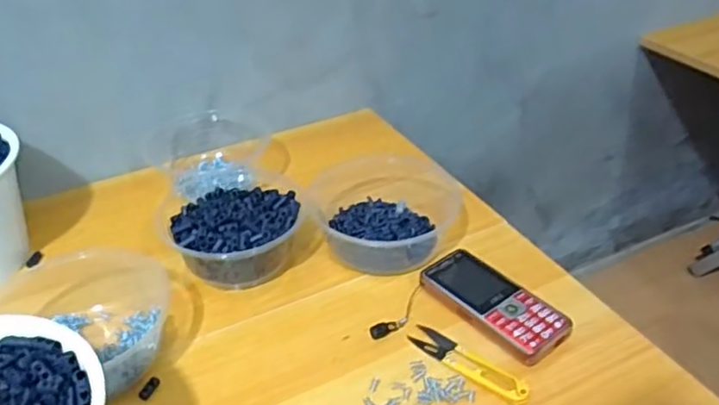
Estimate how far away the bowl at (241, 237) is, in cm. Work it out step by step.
Opposite edges: (160, 222), (305, 222)
True size across the line of sight ≈ 14.0 cm
Size in pixels = 305 - 160 = 145 px
Focal length ≈ 640 px
Depth = focal length × true size / size in pixels = 640 × 14.0 / 145 = 61.8 cm
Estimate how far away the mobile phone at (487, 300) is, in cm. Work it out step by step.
Opposite edges: (432, 263), (557, 346)
True size across the line of sight ≈ 12.8 cm
Size in pixels = √((557 - 432)² + (346 - 263)²) = 150 px
Depth = focal length × true size / size in pixels = 640 × 12.8 / 150 = 54.6 cm
